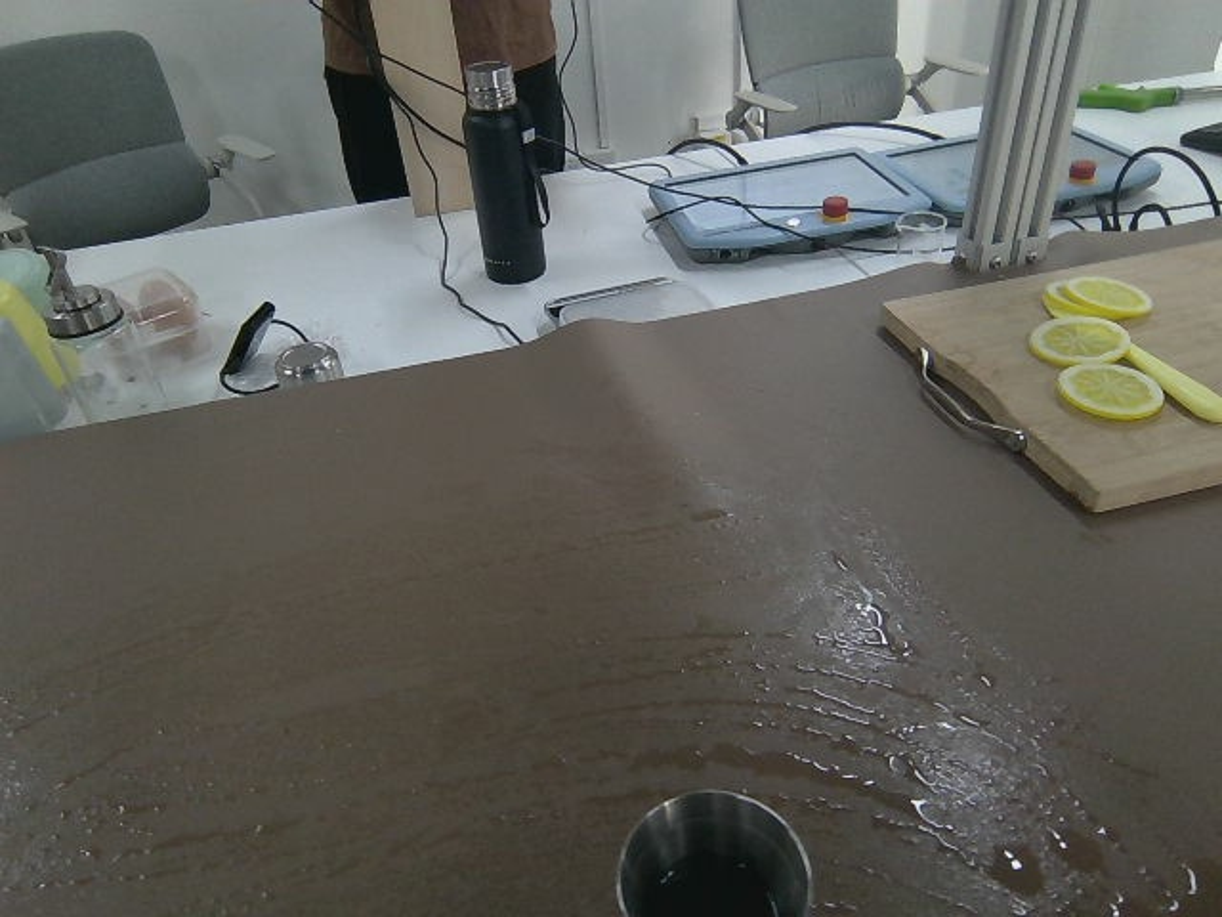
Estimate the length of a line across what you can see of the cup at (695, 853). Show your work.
Actual size ≈ 4.6 cm
Edge pixels: (621, 853), (804, 853)
Apparent size = 804 - 621 = 183 px
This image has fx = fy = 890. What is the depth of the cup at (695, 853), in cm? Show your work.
Depth = focal length × actual size / apparent size = 890 × 4.6 / 183 = 22.4 cm
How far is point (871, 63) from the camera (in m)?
2.198
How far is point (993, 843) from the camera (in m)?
0.339
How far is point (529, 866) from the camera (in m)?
0.344
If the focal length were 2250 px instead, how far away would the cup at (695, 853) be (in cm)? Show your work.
Depth = focal length × actual size / apparent size = 2250 × 4.6 / 183 = 56.6 cm
